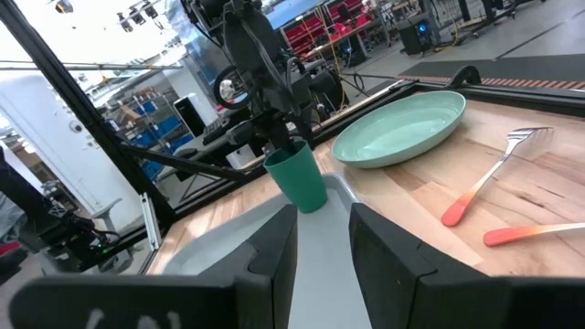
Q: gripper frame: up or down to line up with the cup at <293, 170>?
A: down
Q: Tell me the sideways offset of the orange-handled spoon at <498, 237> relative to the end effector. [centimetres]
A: 18.2 cm to the right
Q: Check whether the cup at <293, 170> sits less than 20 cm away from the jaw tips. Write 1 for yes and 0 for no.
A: 0
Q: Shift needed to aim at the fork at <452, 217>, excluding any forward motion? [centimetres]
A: 16.3 cm to the right / 11.4 cm down
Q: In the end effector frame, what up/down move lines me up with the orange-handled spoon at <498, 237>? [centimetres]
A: 10.5 cm down
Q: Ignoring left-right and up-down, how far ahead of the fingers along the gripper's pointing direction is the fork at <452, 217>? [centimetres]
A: 19.2 cm
